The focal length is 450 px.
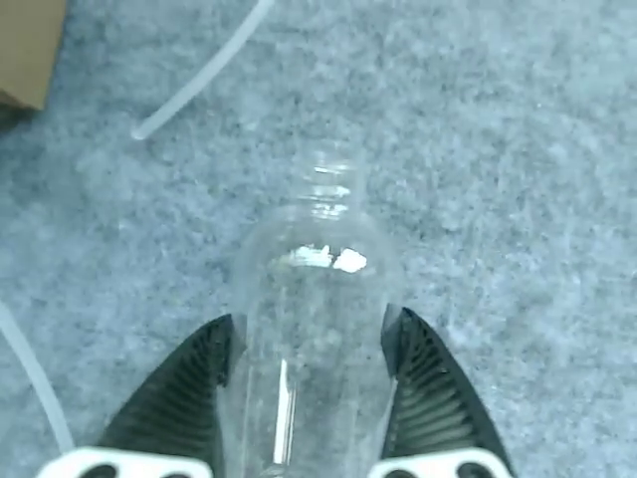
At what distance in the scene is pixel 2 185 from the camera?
13.5 centimetres

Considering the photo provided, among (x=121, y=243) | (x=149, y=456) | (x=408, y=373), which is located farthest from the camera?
(x=121, y=243)

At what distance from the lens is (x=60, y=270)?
0.14 m

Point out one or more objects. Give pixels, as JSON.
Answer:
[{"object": "open-necked bottle", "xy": [314, 259]}]

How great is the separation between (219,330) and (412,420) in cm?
5.4

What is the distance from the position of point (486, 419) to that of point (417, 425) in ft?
0.04

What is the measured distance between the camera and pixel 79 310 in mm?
139

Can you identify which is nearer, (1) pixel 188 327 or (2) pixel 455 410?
(2) pixel 455 410

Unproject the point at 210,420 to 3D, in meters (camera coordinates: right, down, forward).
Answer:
(-0.024, 0.036, 0.090)

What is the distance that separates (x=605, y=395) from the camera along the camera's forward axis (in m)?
0.15

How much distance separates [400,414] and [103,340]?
0.10 metres

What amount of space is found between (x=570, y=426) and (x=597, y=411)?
0.01 metres

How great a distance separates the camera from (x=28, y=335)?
0.14 m

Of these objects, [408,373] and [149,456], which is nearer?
[149,456]

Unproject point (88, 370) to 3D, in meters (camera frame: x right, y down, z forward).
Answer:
(-0.076, 0.041, 0.141)

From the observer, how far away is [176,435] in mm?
84

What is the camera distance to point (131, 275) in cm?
14.0

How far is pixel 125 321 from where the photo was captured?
5.54 inches
